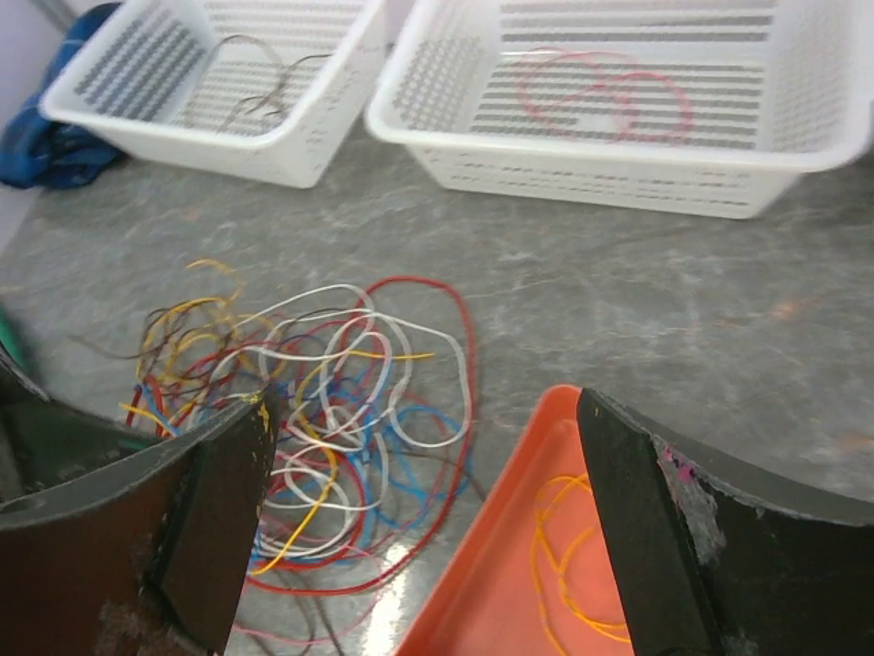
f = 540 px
With respect to the fingers, the orange tray at (481,608) is located on the right.
The orange tray at (481,608) appears at a camera distance of 341 mm.
